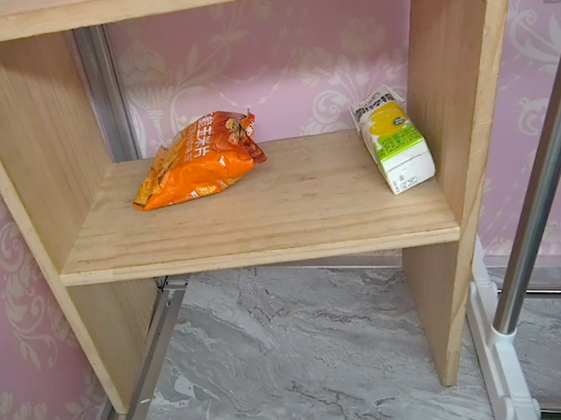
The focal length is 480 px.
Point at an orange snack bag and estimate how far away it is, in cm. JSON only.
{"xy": [215, 152], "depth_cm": 47.7}
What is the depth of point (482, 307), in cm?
58.0
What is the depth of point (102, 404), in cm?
61.1
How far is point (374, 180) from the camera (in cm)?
49.1
